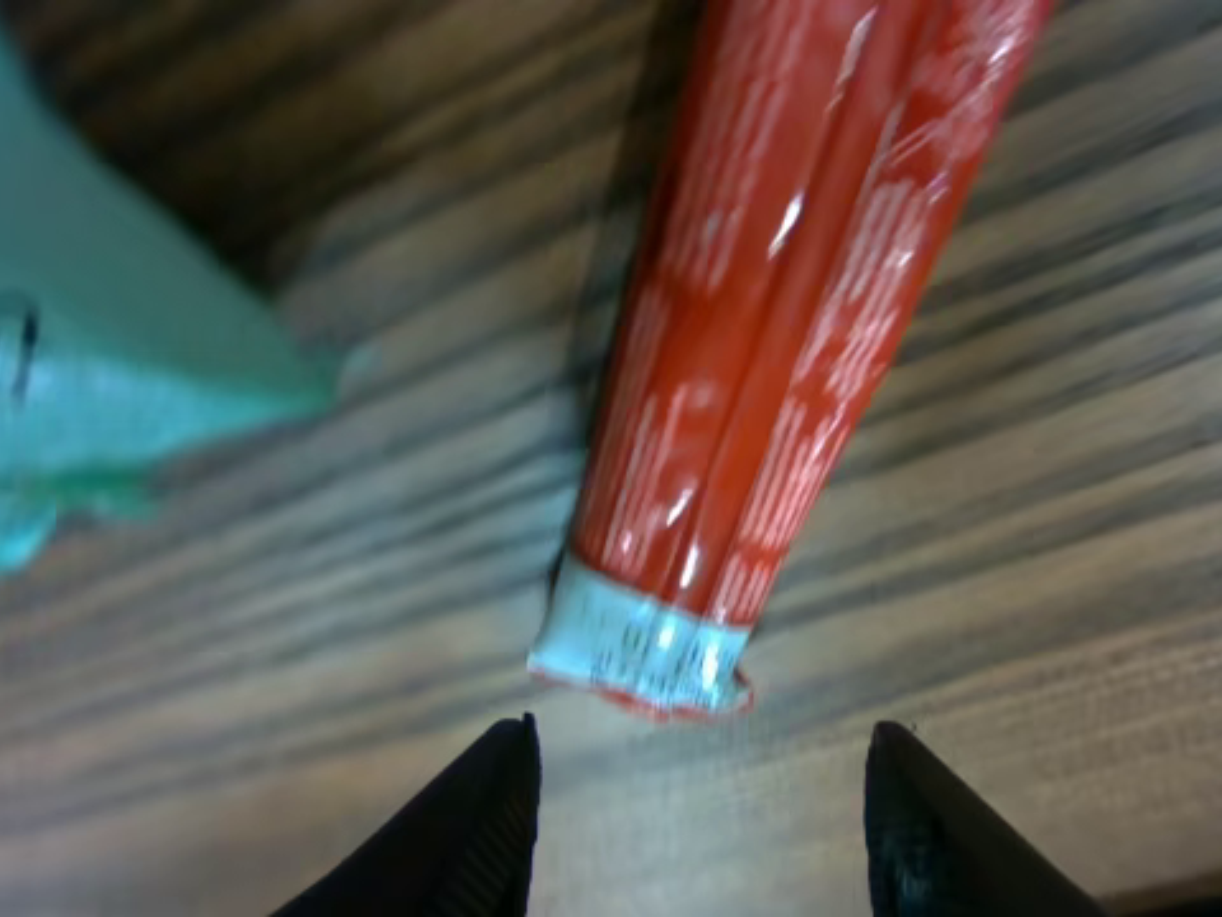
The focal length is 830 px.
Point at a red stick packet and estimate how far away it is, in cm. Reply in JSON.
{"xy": [846, 92], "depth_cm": 8.0}
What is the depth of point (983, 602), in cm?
12.9
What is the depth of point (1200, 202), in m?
0.095
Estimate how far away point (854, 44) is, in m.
0.078
